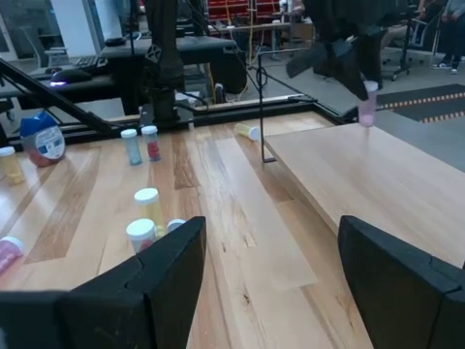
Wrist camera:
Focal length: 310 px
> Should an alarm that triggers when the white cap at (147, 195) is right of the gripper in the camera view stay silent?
Yes
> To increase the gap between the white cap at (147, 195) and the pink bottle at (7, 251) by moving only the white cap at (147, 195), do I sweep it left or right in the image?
Right
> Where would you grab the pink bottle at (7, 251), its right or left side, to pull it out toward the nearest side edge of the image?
Left
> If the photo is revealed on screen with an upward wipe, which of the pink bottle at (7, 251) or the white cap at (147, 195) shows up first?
The pink bottle
